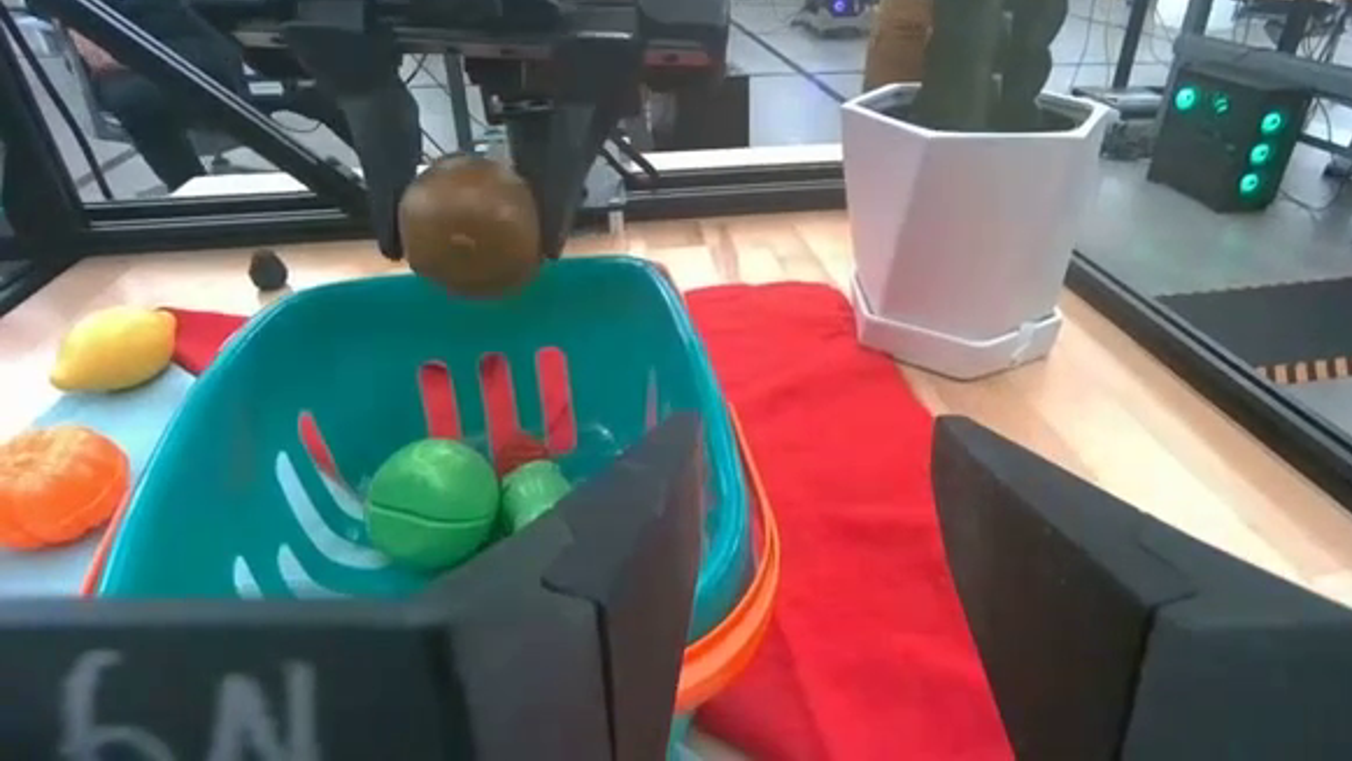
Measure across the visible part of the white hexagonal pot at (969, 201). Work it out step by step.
Physical span ≈ 12.3 cm
Opposite edges: (851, 225), (1074, 241)
Span in pixels = √((1074 - 851)² + (241 - 225)²) = 224 px
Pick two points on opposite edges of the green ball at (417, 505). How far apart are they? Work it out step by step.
Physical span ≈ 4.7 cm
Opposite edges: (366, 505), (496, 505)
Span in pixels = 496 - 366 = 130 px
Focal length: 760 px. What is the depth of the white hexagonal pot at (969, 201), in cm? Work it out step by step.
Distance from the camera = focal length × physical span / span in pixels = 760 × 12.3 / 224 = 41.7 cm
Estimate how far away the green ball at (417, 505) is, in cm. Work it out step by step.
Distance from the camera = focal length × physical span / span in pixels = 760 × 4.7 / 130 = 27.5 cm
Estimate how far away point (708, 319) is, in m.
0.482
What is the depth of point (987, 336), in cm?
42.8
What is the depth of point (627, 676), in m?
0.073
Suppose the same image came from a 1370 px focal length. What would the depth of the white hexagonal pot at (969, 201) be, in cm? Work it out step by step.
Distance from the camera = focal length × physical span / span in pixels = 1370 × 12.3 / 224 = 75.2 cm
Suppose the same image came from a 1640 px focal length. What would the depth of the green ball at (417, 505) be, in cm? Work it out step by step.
Distance from the camera = focal length × physical span / span in pixels = 1640 × 4.7 / 130 = 59.3 cm
